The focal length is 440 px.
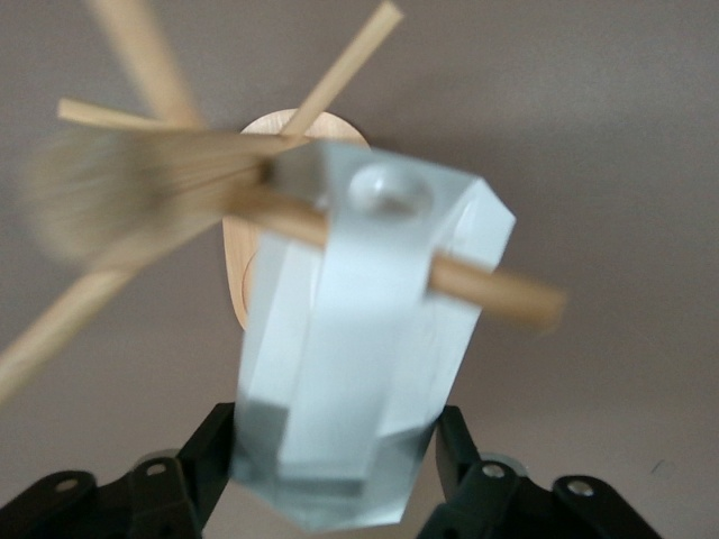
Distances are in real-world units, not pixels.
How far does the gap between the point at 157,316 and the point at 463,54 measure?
0.34 m

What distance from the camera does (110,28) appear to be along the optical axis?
1.049 ft

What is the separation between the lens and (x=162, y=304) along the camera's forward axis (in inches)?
15.24

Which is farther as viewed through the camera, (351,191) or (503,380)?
(503,380)

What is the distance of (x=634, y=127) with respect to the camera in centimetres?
36.1

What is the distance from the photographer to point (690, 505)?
1.608ft

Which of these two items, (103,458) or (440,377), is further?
(103,458)

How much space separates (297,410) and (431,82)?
1.005ft

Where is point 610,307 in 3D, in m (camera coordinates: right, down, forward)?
(0.234, 0.031, 0.409)

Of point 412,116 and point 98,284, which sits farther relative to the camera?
point 98,284

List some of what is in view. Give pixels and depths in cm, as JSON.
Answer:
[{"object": "slanting peg", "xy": [494, 290], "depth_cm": 9.0}]

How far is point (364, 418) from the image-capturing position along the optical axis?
0.11 meters

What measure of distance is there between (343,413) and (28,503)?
0.07 meters

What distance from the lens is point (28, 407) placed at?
0.41m

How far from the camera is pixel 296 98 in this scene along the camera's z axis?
1.116 feet

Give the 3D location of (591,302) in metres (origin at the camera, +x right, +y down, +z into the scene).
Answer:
(0.215, 0.027, 0.407)

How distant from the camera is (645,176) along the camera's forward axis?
374 mm

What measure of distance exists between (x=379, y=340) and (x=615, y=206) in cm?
36.2
